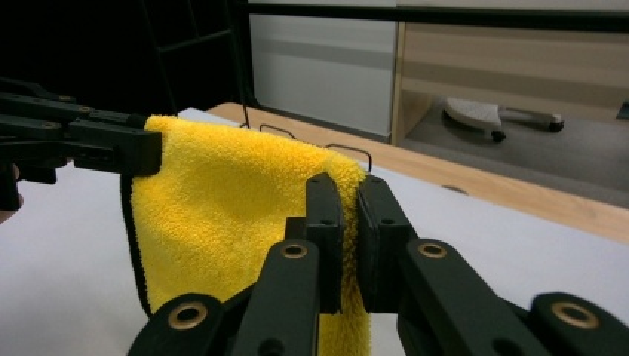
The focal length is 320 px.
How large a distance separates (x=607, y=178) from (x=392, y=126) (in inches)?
36.95

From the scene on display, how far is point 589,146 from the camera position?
159.0 cm

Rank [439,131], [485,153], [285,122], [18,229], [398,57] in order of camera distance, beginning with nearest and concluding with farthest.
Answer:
[18,229], [285,122], [398,57], [485,153], [439,131]

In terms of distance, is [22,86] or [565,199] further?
[565,199]

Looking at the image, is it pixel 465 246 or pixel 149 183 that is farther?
pixel 465 246

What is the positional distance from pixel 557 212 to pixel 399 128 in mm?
1322

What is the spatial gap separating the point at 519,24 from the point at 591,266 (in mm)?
782

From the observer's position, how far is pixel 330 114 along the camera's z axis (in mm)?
1806

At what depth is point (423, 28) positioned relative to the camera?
4.362ft

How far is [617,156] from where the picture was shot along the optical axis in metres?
1.497

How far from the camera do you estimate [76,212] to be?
16.82 inches

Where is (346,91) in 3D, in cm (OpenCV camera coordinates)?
(16.8, -44.6, 166.4)

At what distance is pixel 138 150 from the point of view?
15.9 centimetres

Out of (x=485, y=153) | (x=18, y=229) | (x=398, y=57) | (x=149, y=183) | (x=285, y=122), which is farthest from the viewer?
(x=485, y=153)

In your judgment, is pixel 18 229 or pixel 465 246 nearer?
pixel 465 246

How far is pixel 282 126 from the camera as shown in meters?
0.639

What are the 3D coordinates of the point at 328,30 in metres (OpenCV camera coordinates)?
(0.070, -0.706, 1.541)

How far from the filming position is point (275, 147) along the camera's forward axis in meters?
0.121

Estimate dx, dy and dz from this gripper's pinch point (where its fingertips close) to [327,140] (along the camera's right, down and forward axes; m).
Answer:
(0.015, -0.074, 0.468)

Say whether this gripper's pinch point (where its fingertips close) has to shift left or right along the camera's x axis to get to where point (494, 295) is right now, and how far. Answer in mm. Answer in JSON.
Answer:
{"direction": "right", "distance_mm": 22}

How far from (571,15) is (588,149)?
1088mm

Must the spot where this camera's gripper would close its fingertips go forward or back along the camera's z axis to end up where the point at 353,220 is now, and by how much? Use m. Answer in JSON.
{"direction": "back", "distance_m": 0.019}

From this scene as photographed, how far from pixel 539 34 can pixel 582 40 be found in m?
0.124

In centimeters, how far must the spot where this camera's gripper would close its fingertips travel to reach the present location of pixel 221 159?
5.5

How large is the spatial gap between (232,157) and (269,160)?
0.021 meters

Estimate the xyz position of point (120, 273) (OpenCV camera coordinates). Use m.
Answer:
(-0.204, 0.102, 0.338)

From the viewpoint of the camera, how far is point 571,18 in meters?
0.786
